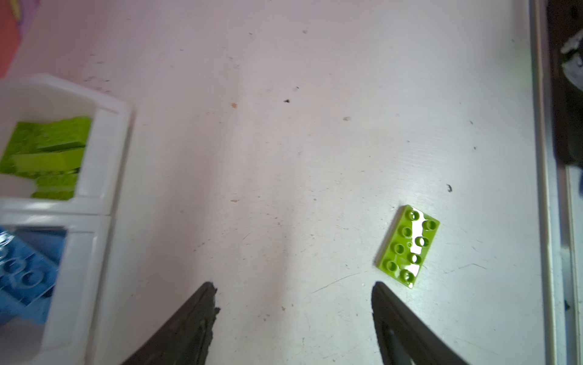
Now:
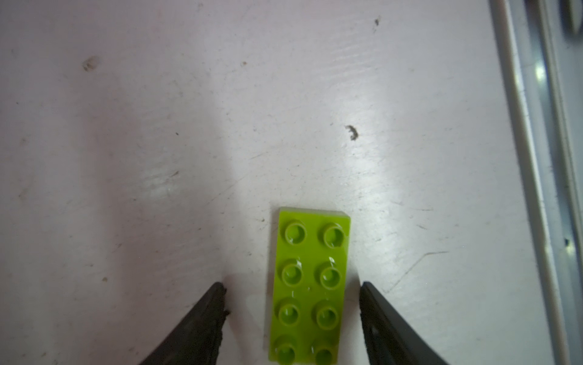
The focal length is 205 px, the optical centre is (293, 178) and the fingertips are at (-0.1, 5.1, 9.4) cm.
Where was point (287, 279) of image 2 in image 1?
[403, 233]
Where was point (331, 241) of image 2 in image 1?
[429, 227]
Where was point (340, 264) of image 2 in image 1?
[429, 240]
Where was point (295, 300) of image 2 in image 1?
[403, 245]
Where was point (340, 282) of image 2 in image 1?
[426, 249]
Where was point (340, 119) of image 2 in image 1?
[445, 180]
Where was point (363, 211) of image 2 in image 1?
[444, 226]
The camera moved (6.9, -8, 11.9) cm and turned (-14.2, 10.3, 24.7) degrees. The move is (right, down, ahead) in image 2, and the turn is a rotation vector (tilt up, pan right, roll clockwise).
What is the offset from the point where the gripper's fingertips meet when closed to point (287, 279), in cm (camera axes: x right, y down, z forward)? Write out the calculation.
Same point in image 1: (403, 233)
Lens distortion: small
Without the rotation = (403, 233) rotated by (14.2, -10.3, -24.7) degrees = (361, 141)
Parallax in y = 141 − 279 = -138 px
Pixels from centre = 141 − 178 = -37 px
Depth = (focal length × move down − pixels from centre × move ahead) ÷ parallax = (205 × (-8) − (-37) × 11.9) ÷ (-138) = (-1640 − (-440.3)) ÷ (-138) = -1199.7 ÷ (-138) = 8.7 cm
Right of the camera ≈ -0.3 cm
Down from the camera ≈ 4.0 cm
From the fingertips = (right, down, depth) − fingertips = (-0.3, 4.0, 8.7) − (-0.1, 5.1, 9.4) = (-0.2, -1.1, -0.7) cm
Between the fingers? maybe
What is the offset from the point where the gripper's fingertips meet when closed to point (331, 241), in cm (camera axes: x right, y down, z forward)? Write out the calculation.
Same point in image 1: (429, 227)
Lens distortion: small
Without the rotation = (429, 227) rotated by (14.2, -10.3, -24.7) degrees = (379, 127)
Parallax in y = 127 − 241 = -114 px
Pixels from centre = 127 − 178 = -51 px
Depth = (focal length × move down − pixels from centre × move ahead) ÷ parallax = (205 × (-8) − (-51) × 11.9) ÷ (-114) = (-1640 − (-606.9)) ÷ (-114) = -1033.1 ÷ (-114) = 9.1 cm
Right of the camera ≈ 1.7 cm
Down from the camera ≈ 2.6 cm
From the fingertips = (right, down, depth) − fingertips = (1.7, 2.6, 9.1) − (-0.1, 5.1, 9.4) = (1.8, -2.5, -0.3) cm
Between the fingers? no
